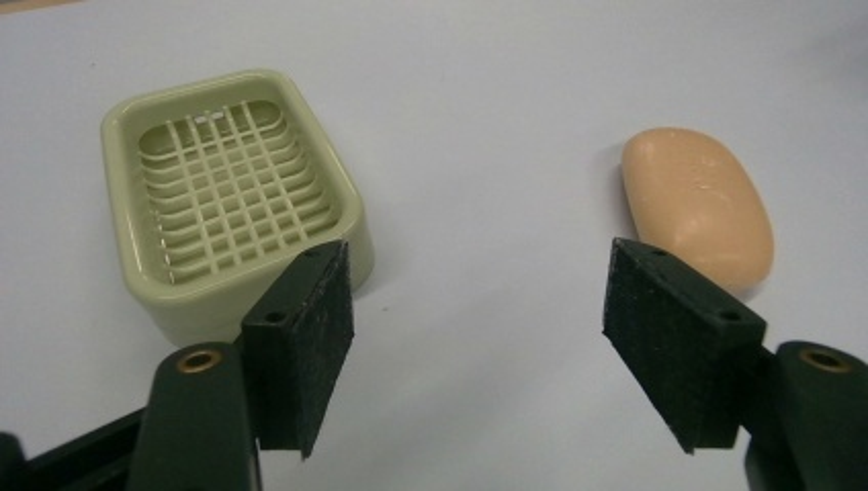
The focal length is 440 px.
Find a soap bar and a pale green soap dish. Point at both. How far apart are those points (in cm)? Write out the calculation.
Soap bar: pixel (701, 217), depth ≈ 17.9 cm
Pale green soap dish: pixel (234, 193), depth ≈ 18.5 cm
Offset in the image plane ≈ 19.2 cm
Depth offset = 18.5 - 17.9 = 0.6 cm
Straight-line distance = √(offset in the image plane² + depth offset²) = √(19.2² + 0.6²) = 19.2 cm
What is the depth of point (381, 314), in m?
0.17
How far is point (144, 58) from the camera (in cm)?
27.4
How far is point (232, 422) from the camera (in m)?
0.05
